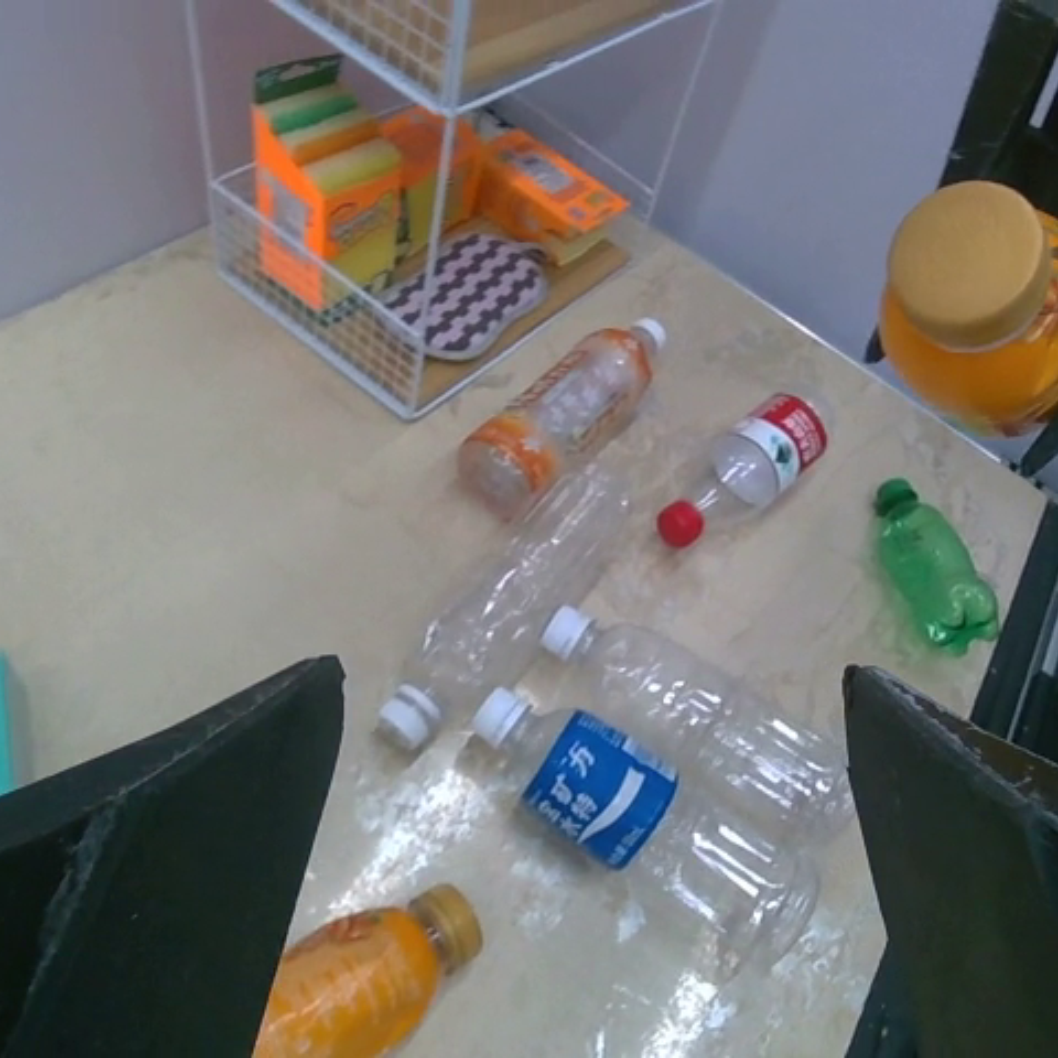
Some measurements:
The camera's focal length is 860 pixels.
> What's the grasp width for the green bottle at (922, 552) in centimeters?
5.9
